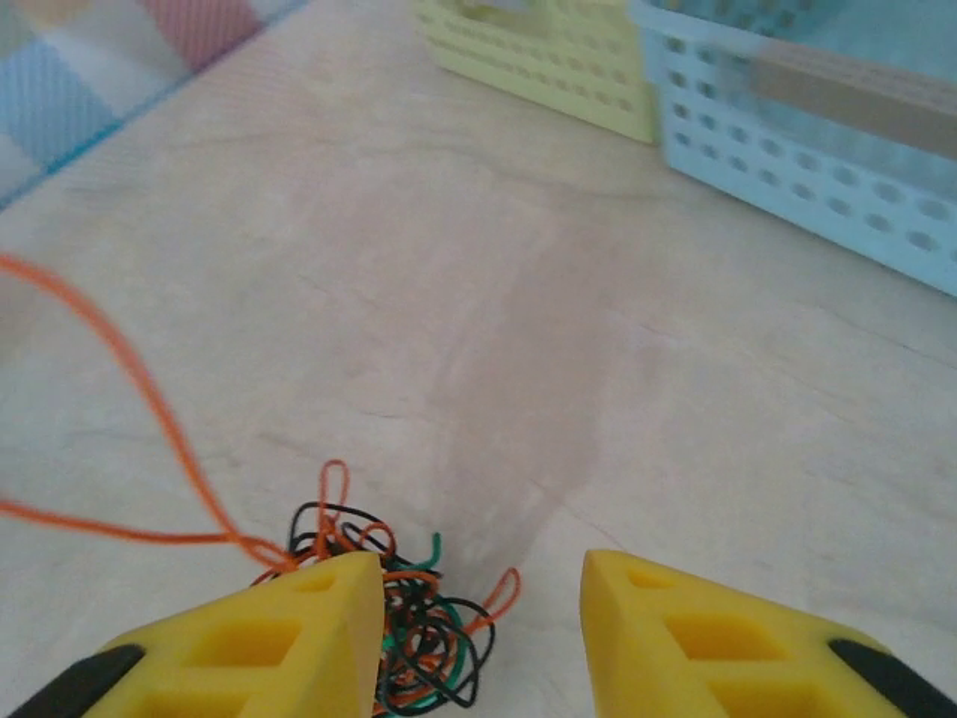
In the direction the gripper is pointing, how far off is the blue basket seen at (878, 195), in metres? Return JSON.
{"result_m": 0.136}

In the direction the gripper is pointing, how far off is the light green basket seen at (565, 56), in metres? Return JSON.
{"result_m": 0.260}

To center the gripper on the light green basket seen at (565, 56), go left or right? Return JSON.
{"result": "right"}

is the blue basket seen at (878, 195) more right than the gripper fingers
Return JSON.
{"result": true}

